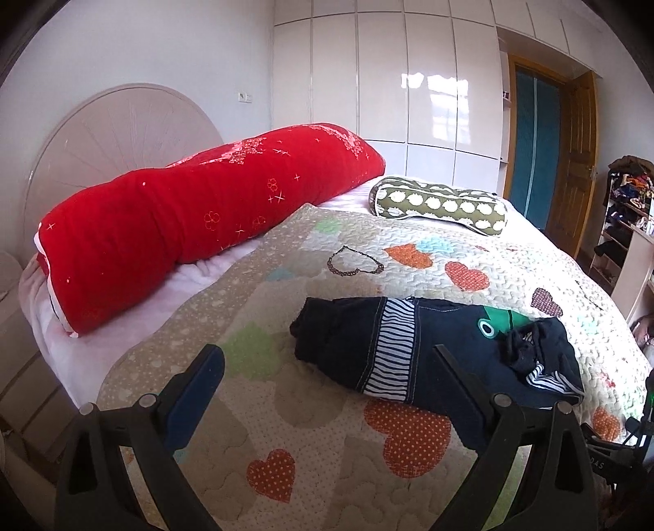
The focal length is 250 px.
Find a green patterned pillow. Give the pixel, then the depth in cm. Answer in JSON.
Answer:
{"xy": [442, 204], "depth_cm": 61.8}

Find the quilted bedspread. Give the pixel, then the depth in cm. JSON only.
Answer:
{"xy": [285, 428], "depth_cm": 18.8}

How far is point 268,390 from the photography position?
0.734ft

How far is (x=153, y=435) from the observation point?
0.046 meters

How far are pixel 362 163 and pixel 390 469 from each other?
3.315ft

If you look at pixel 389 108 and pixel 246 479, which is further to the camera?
pixel 389 108

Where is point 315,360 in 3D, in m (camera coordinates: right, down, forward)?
(-0.009, 0.083, 0.235)

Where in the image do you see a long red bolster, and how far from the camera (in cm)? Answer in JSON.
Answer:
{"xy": [204, 213], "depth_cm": 40.8}

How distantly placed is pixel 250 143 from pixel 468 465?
0.756 meters

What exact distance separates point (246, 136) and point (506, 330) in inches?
85.48

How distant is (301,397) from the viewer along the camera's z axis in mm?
219

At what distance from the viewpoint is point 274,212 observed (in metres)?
0.560

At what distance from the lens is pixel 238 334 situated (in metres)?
0.289

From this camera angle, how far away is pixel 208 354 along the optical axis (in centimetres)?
9.2

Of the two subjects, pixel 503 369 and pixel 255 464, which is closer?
pixel 255 464

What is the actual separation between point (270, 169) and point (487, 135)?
2031mm

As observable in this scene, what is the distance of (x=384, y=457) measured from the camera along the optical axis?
0.162 meters

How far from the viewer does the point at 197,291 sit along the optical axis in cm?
37.2

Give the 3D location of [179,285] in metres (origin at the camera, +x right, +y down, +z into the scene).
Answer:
(-0.252, 0.018, 0.384)
